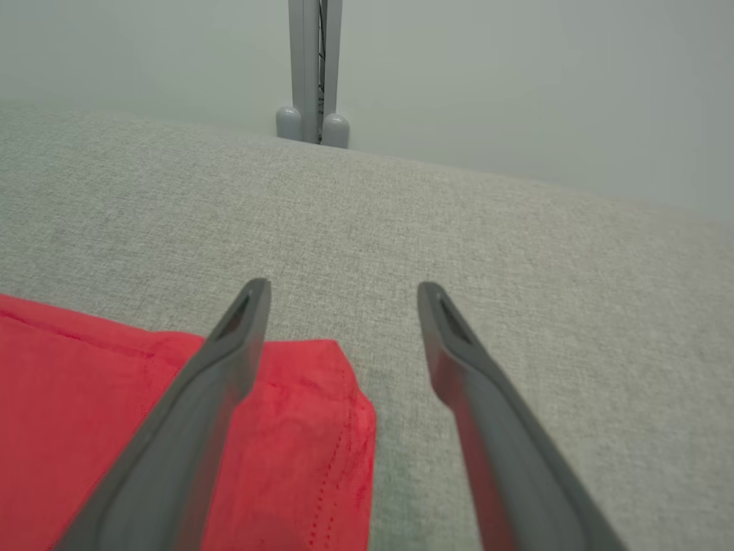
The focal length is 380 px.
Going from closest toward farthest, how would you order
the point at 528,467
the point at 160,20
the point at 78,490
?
the point at 528,467, the point at 78,490, the point at 160,20

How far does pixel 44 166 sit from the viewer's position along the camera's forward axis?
208mm

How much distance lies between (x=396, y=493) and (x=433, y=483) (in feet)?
0.045

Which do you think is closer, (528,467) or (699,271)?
(528,467)

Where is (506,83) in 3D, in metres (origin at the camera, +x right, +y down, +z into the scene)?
(0.168, -0.232, 0.452)

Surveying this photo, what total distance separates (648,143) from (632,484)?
492 millimetres

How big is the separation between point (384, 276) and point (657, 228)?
200 millimetres

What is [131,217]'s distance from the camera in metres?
0.187

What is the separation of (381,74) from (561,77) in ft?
0.696

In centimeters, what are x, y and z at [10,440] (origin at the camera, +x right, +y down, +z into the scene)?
(-11.9, 5.5, 11.4)

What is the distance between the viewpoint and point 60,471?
111 millimetres

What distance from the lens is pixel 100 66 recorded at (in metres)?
0.511

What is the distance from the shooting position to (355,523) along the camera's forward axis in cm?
11.4

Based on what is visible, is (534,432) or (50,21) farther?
(50,21)

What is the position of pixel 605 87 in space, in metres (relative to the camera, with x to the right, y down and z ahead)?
(0.278, -0.220, 0.437)

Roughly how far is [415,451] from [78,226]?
0.191 m

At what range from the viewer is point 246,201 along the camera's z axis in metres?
0.208

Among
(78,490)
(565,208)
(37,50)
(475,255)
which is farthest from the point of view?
(37,50)

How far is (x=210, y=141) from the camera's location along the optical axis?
24.8 cm

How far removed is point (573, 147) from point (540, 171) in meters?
0.051

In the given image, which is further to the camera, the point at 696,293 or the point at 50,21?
the point at 50,21

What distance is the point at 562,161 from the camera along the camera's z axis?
51.6 centimetres

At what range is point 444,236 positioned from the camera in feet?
0.690
